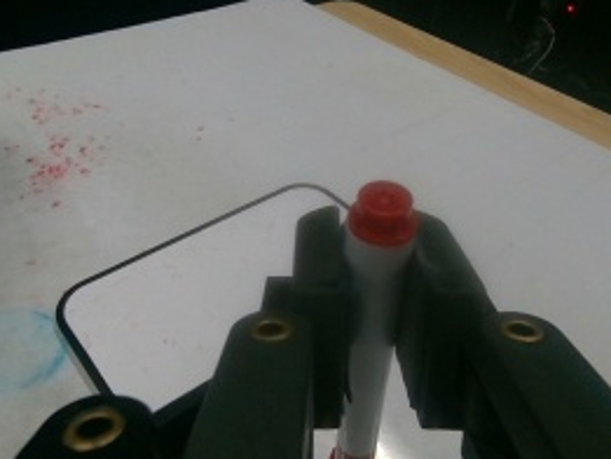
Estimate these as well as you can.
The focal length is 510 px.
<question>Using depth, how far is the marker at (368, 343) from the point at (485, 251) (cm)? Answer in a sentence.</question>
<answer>It's about 20.5 centimetres.</answer>
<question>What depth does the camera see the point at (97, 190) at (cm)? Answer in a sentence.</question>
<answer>That's 30.1 centimetres.</answer>
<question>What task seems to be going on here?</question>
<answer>The gripper seems to be holding a marker over a whiteboard, perhaps to draw or write on it.</answer>
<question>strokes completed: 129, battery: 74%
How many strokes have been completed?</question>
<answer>129 strokes have been completed.</answer>
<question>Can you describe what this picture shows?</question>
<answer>A dark gripper holds a white marker with a red end above a white table, with a dark-edged white board lying on the table.</answer>
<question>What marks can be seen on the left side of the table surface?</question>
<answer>There are scattered red specks and a smudged light blue patch.</answer>
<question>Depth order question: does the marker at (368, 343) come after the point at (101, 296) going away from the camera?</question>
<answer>no</answer>
